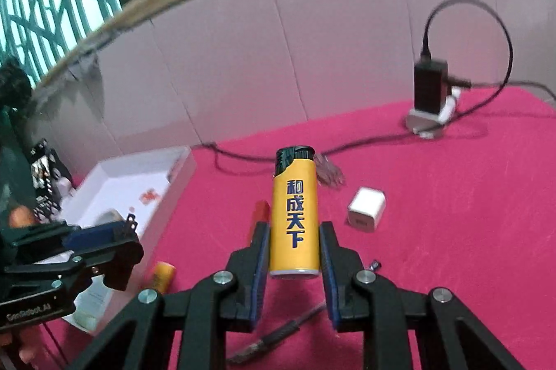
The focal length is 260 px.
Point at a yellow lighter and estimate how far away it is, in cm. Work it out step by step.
Pixel: (295, 214)
Endpoints: (272, 211), (317, 211)
Apparent size = 317 - 272 = 45 px
Physical size: about 2.3 cm
Distance from the camera = focal length * physical size / apparent size = 260 * 2.3 / 45 = 13.3 cm
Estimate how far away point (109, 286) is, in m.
0.134
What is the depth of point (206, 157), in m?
0.412
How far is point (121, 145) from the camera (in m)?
0.443
